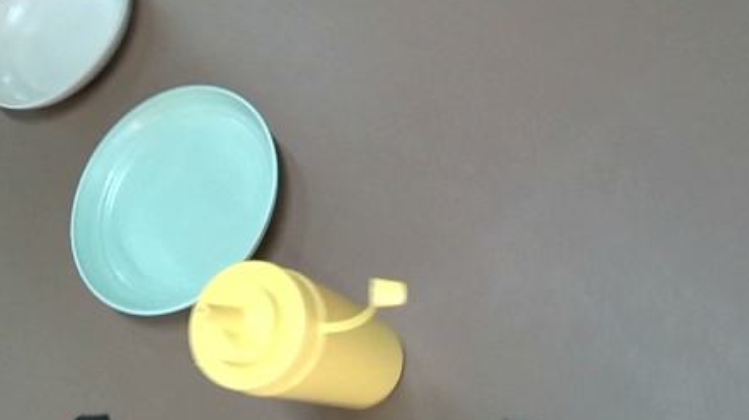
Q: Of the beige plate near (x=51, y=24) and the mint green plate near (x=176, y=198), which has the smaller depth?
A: the mint green plate
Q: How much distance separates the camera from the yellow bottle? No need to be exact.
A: 12 inches
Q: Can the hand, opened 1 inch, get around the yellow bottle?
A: nope
